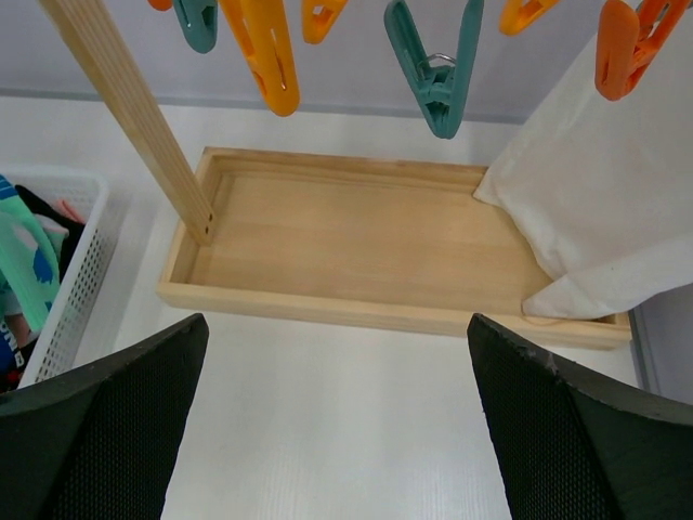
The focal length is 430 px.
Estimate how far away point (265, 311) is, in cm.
53.7
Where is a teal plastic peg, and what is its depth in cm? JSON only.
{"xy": [193, 15], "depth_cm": 19.9}
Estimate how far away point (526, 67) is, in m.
0.644
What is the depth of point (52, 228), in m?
0.544
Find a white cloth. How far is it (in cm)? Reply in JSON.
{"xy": [592, 179], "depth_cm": 46.0}
